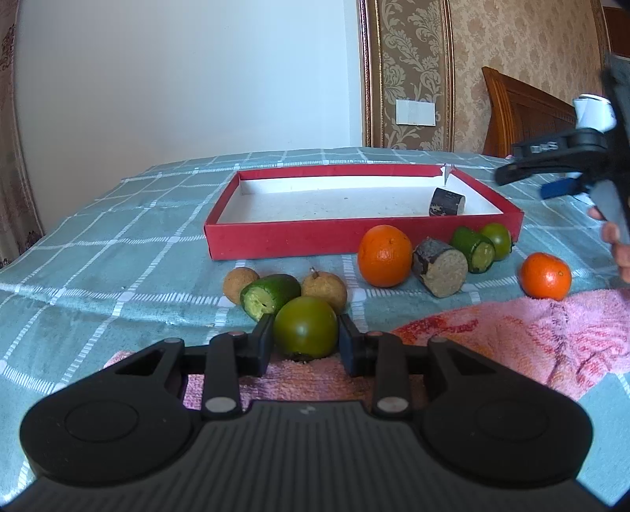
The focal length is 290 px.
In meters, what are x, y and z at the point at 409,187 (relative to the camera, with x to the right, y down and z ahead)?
(0.149, -0.089, 0.402)

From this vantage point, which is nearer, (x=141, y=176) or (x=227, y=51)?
(x=141, y=176)

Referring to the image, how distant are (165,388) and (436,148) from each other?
1.134m

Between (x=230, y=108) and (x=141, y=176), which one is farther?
(x=230, y=108)

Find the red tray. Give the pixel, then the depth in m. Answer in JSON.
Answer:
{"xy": [276, 240], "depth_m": 0.235}

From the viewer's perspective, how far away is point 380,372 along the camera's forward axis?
7.5 cm

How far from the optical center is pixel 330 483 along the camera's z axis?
3.8 cm

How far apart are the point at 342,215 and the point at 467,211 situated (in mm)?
160

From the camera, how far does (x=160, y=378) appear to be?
68 mm

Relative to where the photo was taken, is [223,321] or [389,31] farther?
[389,31]

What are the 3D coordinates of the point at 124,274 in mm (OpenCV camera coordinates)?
(-168, 23, 232)

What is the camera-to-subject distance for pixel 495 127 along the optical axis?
3.179 feet

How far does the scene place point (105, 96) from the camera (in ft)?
2.231

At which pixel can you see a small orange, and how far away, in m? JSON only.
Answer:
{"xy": [545, 276], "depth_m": 0.158}

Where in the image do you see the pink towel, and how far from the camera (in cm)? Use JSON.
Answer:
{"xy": [512, 335], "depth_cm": 13.0}

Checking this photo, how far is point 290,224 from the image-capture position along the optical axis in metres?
0.227

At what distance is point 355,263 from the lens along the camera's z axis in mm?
239

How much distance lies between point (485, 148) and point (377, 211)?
1.100 meters

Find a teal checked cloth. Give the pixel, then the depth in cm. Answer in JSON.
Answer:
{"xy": [118, 244], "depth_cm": 28.5}

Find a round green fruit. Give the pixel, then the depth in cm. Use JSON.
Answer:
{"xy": [306, 332], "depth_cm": 13.2}

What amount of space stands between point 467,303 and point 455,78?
1.146m

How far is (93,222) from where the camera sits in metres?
0.356

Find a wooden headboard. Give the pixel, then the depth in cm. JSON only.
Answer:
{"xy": [524, 114], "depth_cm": 96.7}
